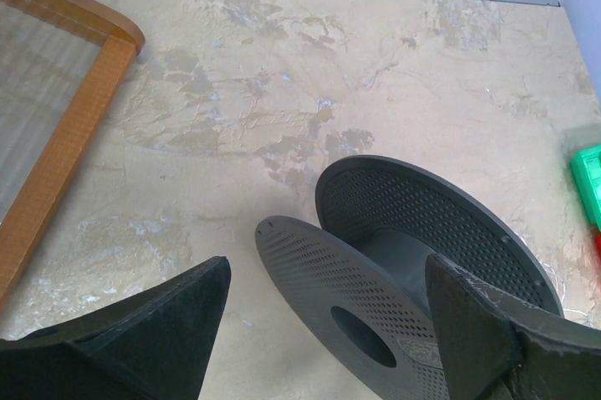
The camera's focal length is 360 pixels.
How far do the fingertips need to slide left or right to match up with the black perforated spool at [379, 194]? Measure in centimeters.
right by 2.8cm

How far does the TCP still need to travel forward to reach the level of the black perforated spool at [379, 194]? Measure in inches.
2.8in

